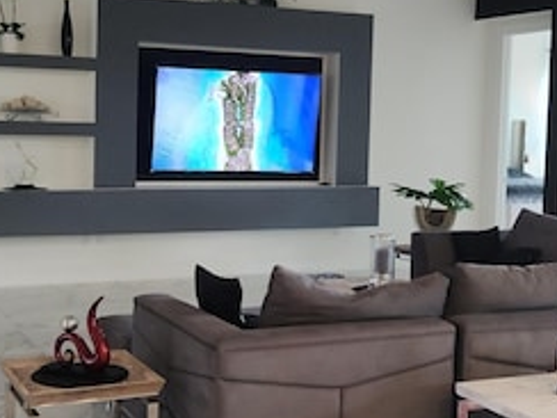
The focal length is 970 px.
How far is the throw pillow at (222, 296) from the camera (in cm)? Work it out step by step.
Opposite edges: (194, 266), (243, 326)
Real size ≈ 31.0 cm
Apparent size = √((243 - 194)² + (326 - 266)²) = 77 px
Distance from the camera = focal length · real size / apparent size = 970 · 31.0 / 77 = 390.5 cm
